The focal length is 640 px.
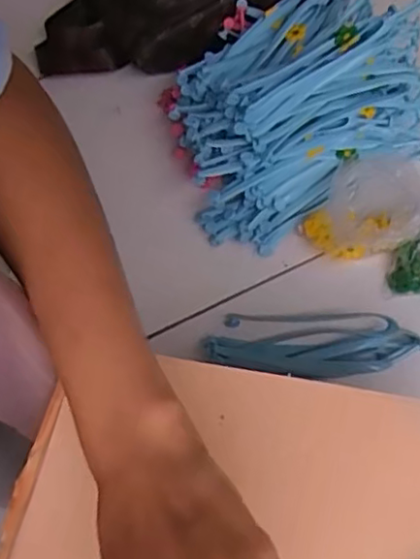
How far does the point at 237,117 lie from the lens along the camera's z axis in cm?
61.7

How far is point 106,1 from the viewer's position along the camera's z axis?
77.3 cm

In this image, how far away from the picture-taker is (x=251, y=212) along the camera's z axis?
25.59 inches

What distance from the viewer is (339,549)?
0.995 feet

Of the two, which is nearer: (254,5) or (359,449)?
(359,449)

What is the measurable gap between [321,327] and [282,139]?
0.186 m

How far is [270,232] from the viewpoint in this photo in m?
0.654

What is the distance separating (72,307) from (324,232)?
40.9 centimetres

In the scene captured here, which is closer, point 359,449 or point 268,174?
point 359,449

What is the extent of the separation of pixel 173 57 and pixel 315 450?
23.66 inches

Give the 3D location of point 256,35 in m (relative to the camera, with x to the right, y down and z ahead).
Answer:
(0.050, -0.261, 0.673)

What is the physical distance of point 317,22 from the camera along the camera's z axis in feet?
2.110

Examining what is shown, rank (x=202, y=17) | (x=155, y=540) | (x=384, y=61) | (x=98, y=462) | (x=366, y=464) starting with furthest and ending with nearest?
(x=202, y=17)
(x=384, y=61)
(x=366, y=464)
(x=98, y=462)
(x=155, y=540)

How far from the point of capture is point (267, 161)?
2.011 ft

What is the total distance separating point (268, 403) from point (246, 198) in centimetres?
34.3

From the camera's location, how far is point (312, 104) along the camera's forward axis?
23.84 inches

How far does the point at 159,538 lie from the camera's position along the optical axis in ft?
0.758

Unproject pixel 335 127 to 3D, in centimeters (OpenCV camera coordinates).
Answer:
(12.2, -14.8, 61.2)

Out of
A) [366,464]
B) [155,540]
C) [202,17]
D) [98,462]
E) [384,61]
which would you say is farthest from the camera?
[202,17]

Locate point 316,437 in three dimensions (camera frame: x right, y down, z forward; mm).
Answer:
(54, 80, 323)

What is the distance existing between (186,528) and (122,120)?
0.611 m

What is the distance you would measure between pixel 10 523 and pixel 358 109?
0.471 metres

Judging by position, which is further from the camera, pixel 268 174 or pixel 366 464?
pixel 268 174
